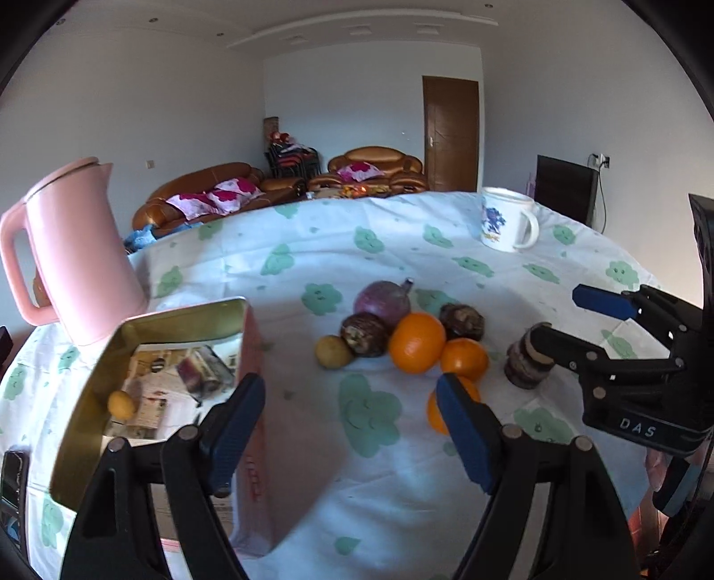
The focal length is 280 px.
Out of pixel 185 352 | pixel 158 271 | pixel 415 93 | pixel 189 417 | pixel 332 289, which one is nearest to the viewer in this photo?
pixel 189 417

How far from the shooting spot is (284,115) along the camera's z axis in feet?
11.981

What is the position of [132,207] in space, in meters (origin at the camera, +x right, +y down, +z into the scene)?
(-2.060, -0.932, 1.863)

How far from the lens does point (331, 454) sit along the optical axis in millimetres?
153

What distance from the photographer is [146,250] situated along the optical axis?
1.183 feet

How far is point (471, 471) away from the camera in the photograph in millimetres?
67

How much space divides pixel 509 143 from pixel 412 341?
3.688 m

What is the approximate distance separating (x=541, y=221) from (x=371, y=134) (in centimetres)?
404.2

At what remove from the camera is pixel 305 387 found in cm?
19.9

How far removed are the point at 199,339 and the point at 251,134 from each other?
14.394ft

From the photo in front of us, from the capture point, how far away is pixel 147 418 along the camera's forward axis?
0.538 feet

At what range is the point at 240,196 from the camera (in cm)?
245.1

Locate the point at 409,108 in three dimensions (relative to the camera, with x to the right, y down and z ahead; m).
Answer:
(0.923, -3.004, 3.296)

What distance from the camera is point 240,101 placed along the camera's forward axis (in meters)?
2.984

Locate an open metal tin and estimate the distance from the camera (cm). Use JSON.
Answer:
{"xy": [147, 357], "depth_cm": 22.0}

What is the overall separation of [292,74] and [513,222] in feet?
15.695

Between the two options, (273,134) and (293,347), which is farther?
(273,134)

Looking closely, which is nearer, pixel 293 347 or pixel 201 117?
pixel 293 347
